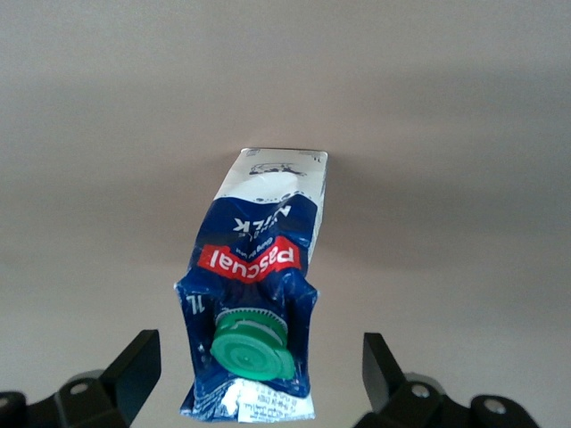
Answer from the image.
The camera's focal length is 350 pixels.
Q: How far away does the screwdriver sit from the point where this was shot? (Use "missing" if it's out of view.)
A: missing
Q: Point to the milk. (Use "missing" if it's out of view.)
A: (260,285)
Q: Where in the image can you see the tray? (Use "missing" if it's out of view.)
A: missing
